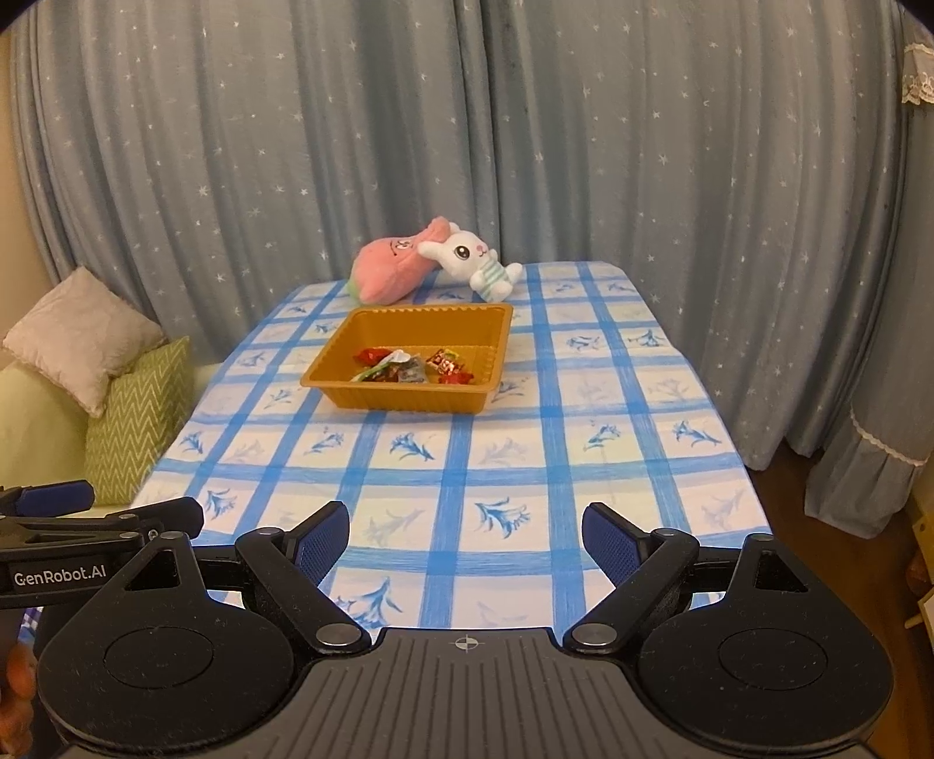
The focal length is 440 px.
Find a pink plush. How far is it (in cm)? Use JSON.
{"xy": [387, 270], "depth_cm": 79.1}
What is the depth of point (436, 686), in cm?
4.7
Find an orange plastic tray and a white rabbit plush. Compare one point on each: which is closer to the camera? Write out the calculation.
Orange plastic tray: pixel (474, 330), depth ≈ 67.8 cm
White rabbit plush: pixel (465, 257), depth ≈ 76.1 cm
Compare the depths: 67.8 < 76.1
Closer: orange plastic tray
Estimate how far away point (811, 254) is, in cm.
85.9
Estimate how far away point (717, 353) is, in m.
1.201
